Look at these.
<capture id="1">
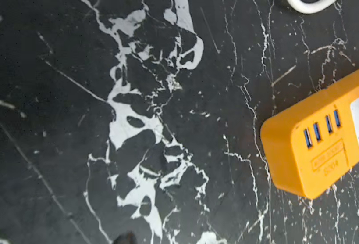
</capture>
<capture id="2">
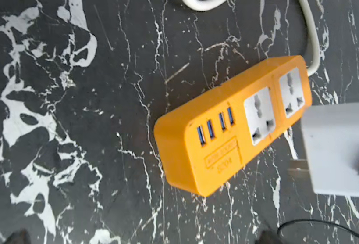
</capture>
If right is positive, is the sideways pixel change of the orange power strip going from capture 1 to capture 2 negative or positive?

Negative.

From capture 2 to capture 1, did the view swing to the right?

No.

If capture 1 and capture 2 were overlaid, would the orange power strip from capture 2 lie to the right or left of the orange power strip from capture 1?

Left.

